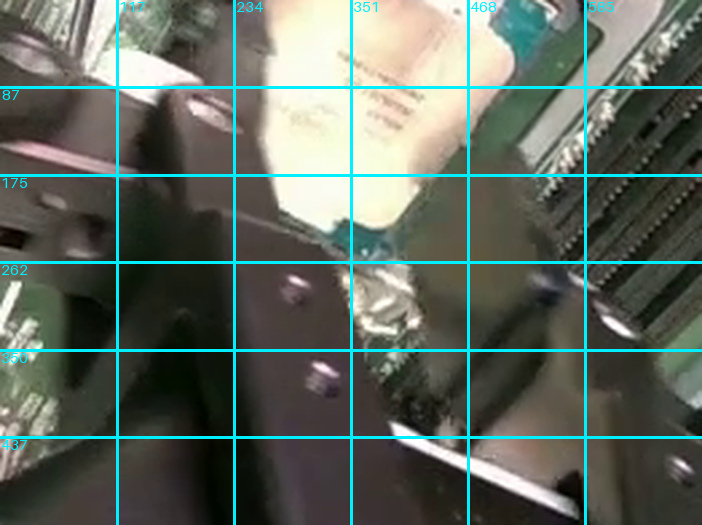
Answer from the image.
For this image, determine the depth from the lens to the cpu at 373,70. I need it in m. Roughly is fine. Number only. 0.16
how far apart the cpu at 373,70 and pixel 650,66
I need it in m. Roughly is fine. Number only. 0.05
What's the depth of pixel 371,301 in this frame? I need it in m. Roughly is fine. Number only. 0.19
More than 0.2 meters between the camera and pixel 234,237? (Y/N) N
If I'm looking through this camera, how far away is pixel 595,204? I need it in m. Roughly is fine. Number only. 0.18
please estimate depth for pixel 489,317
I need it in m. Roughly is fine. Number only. 0.12
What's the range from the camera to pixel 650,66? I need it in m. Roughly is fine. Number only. 0.17
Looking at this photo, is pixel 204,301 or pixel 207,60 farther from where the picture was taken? pixel 207,60
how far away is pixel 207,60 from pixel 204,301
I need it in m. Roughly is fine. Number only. 0.05
